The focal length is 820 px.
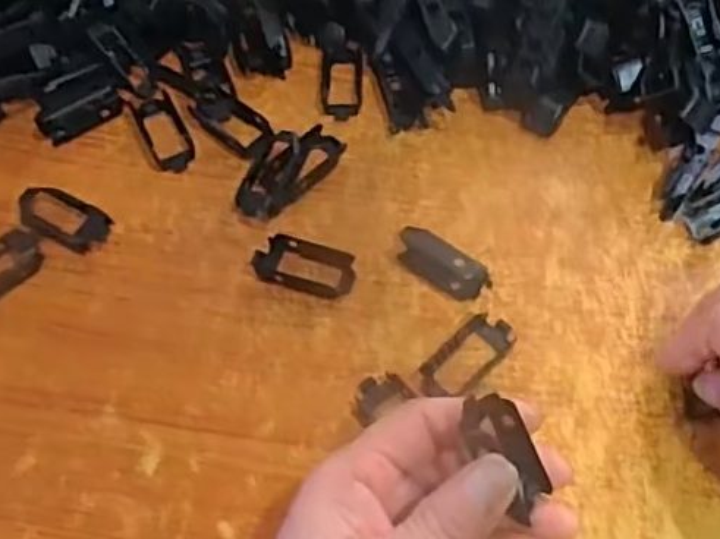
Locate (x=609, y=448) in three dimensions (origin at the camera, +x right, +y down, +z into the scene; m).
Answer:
(0.111, 0.080, 0.359)

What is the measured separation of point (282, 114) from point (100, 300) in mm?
142

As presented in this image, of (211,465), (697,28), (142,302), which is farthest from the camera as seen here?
(697,28)

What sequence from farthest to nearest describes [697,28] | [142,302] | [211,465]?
1. [697,28]
2. [142,302]
3. [211,465]

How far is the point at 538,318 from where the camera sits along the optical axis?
39.4cm

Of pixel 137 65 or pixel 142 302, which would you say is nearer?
pixel 142 302

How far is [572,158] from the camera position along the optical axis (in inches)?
17.40

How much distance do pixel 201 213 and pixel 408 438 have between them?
7.30 inches

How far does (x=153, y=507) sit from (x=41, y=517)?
46 mm

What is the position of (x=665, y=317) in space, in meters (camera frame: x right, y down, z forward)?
(0.148, 0.023, 0.390)

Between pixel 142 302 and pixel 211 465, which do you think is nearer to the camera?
pixel 211 465

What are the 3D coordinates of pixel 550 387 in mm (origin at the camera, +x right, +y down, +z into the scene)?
(88, 55, 375)

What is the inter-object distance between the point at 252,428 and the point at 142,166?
0.164 metres

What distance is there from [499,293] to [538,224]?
1.83 inches

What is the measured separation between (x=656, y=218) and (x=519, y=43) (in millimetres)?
120

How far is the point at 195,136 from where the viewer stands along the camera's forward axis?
45.4cm

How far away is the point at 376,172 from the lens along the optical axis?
1.448 ft

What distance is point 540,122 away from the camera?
0.448 metres

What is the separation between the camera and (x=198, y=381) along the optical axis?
38.4cm

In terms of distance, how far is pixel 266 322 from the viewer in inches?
15.66

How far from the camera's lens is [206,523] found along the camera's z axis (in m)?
0.350

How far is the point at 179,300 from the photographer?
40.6 cm

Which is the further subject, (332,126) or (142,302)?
(332,126)
